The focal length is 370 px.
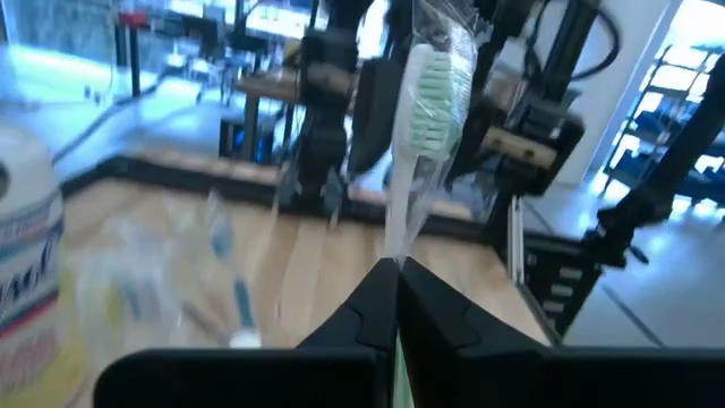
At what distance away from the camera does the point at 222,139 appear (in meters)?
2.47

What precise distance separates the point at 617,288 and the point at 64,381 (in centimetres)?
302.1

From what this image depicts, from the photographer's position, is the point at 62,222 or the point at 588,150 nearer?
the point at 62,222

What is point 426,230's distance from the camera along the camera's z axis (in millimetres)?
706

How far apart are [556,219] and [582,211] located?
1.755ft

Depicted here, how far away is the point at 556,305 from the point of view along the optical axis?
0.76 metres

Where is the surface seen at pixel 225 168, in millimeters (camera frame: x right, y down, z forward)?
(-292, -82, 770)

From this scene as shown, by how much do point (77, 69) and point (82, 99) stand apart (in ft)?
3.19

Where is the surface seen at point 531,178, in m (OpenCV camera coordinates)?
(0.109, -0.019, 0.238)

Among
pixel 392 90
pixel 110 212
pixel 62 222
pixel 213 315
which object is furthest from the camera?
pixel 110 212

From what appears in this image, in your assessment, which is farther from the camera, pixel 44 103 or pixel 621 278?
pixel 44 103

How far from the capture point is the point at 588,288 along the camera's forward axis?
0.75 meters

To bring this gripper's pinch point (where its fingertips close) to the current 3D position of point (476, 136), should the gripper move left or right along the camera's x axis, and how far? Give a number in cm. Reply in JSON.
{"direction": "right", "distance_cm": 5.7}

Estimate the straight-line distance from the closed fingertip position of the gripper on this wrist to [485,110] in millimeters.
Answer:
146

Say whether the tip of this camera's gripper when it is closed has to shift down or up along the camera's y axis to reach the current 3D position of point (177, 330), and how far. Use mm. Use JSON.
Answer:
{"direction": "down", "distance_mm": 111}

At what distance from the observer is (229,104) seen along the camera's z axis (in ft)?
13.77

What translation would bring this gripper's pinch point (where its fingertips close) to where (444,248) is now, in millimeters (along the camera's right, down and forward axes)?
(136, 57, 563)

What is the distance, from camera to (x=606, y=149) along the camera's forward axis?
3.96m

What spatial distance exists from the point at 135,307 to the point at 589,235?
81.6cm

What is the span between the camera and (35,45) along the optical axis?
4.17m

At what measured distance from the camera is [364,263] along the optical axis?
0.58m

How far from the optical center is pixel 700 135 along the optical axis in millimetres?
599

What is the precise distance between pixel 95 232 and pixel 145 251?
0.272 feet

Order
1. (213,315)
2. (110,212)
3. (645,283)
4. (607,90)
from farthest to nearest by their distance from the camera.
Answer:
(607,90) → (645,283) → (110,212) → (213,315)

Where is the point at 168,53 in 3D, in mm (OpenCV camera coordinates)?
(-2141, -1671, 3957)

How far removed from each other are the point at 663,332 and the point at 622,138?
8.128 ft

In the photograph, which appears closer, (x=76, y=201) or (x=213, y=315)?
(x=213, y=315)
